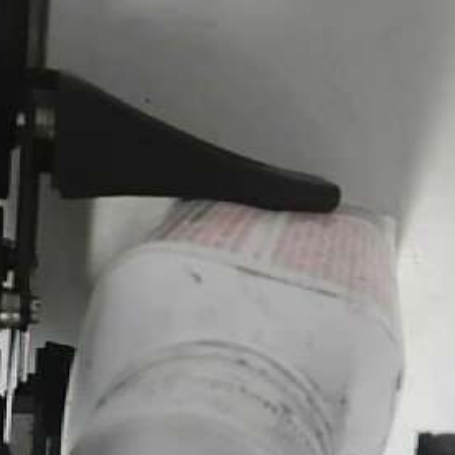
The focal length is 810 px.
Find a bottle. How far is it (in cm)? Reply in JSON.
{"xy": [241, 363], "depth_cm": 12.2}
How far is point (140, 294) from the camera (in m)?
0.14
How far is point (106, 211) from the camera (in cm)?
23.7
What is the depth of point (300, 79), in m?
0.21
